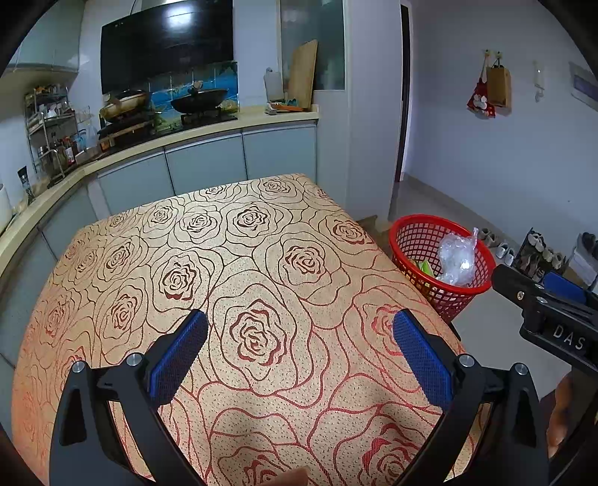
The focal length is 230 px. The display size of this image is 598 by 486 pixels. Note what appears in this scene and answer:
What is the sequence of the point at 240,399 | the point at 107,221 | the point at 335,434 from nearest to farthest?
the point at 335,434, the point at 240,399, the point at 107,221

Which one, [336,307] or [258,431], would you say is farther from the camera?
[336,307]

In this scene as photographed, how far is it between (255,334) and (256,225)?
7.96 inches

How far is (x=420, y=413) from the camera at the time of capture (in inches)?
5.50

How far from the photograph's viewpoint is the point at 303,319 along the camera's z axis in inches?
9.12

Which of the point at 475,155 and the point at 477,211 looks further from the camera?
the point at 477,211

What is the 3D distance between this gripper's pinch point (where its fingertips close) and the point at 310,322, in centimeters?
10.6

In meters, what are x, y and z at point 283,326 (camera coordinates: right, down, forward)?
(-0.015, 0.079, 0.225)

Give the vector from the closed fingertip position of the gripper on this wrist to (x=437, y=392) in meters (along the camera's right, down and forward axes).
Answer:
(0.048, 0.015, -0.074)

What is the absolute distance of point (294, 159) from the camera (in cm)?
111.0

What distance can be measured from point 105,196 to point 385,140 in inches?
52.76

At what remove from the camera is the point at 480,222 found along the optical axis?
153.9cm

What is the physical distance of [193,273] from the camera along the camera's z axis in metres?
0.288

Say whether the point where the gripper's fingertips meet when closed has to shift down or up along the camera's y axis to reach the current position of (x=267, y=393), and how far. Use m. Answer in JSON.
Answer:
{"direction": "down", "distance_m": 0.089}

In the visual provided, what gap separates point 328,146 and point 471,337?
3.856 feet

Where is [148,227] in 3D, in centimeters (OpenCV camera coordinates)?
(-30.0, -4.3, 39.0)

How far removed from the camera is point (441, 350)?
0.068 metres

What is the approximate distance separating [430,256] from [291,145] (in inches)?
34.53

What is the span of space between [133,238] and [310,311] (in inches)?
14.25

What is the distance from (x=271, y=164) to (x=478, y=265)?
3.233ft

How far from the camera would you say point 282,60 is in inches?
45.65

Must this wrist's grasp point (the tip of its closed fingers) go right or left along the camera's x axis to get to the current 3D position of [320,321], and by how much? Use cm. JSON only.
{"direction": "right", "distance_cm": 2.3}

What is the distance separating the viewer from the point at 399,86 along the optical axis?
0.790 metres

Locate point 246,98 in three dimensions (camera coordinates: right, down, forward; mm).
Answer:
(-350, -998, 1278)

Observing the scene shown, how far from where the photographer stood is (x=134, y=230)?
1.259 ft

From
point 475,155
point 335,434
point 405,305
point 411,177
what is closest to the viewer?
point 335,434

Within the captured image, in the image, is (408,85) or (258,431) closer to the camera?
(258,431)
